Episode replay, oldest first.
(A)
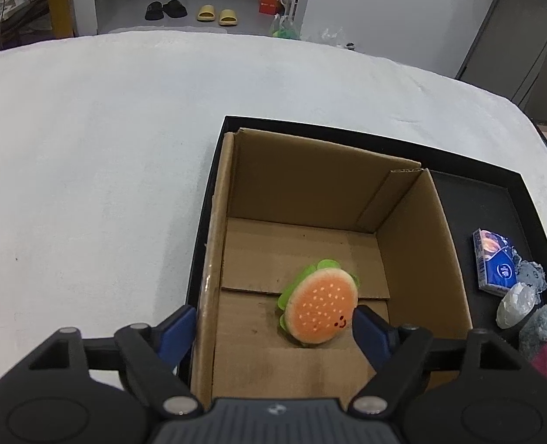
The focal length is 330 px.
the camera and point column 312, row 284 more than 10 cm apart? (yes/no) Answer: yes
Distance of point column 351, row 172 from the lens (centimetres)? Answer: The z-distance from the camera to point column 351, row 172 is 23.0 cm.
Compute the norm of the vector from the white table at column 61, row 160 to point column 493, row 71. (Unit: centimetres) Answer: Straight-line distance, the white table at column 61, row 160 to point column 493, row 71: 167.5 cm.
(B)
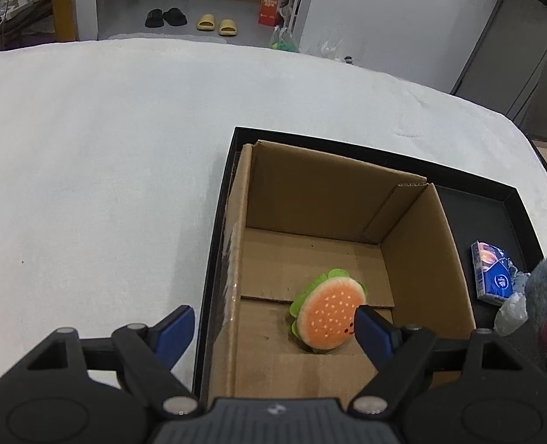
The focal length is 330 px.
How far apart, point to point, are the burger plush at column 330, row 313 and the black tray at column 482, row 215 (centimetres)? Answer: The Euclidean distance from the burger plush at column 330, row 313 to the black tray at column 482, row 215 measures 29.6 cm.
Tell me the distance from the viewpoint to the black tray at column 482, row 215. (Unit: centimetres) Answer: The distance from the camera to the black tray at column 482, row 215 is 37.2 cm.
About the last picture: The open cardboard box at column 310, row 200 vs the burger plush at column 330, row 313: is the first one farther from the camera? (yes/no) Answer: yes
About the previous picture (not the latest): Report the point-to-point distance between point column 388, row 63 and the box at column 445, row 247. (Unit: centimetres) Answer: As the crow flies, point column 388, row 63 to the box at column 445, row 247 is 51.4 cm.
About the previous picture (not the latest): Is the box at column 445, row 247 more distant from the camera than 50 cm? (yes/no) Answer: no
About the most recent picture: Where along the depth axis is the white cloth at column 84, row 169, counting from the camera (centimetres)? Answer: The z-distance from the camera to the white cloth at column 84, row 169 is 31.4 cm.
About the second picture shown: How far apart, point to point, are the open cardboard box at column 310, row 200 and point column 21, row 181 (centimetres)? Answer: The distance separating the open cardboard box at column 310, row 200 and point column 21, row 181 is roughly 32.2 cm.
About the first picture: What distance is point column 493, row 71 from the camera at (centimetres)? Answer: The distance from the camera to point column 493, row 71 is 116.3 cm.
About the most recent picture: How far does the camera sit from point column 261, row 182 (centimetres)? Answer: The camera is separated from point column 261, row 182 by 24.3 cm.
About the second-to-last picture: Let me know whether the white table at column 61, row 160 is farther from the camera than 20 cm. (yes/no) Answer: yes
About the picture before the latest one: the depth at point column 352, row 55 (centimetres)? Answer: The distance from the camera to point column 352, row 55 is 55.6 cm.
